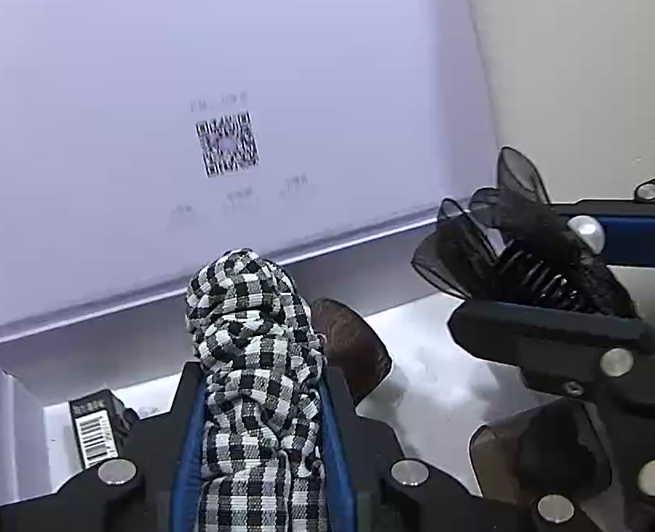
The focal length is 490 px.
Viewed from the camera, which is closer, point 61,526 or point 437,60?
point 61,526

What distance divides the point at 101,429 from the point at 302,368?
0.098m

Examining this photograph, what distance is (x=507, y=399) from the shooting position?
0.672ft

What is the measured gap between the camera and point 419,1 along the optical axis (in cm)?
17.3

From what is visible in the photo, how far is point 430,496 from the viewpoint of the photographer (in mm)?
75

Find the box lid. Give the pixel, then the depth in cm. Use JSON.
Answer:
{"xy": [181, 46], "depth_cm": 14.9}

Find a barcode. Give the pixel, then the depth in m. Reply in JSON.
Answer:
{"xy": [94, 426], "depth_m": 0.159}

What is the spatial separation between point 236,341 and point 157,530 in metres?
0.047

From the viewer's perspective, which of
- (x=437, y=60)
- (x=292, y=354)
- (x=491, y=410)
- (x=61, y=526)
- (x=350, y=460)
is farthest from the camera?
(x=491, y=410)

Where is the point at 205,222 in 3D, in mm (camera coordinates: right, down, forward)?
(-42, -15, 165)

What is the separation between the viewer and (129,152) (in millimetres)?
151

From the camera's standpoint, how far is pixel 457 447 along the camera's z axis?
0.191 metres

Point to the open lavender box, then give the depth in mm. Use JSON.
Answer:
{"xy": [5, 422], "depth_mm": 145}

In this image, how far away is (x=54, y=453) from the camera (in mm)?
174

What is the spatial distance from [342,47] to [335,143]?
0.036m

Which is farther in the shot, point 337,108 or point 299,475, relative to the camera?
point 337,108

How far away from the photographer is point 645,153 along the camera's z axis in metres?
0.165

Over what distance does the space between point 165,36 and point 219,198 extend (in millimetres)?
60

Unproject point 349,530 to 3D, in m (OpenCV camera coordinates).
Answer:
(0.005, 0.044, 0.073)

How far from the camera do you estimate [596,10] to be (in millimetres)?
148
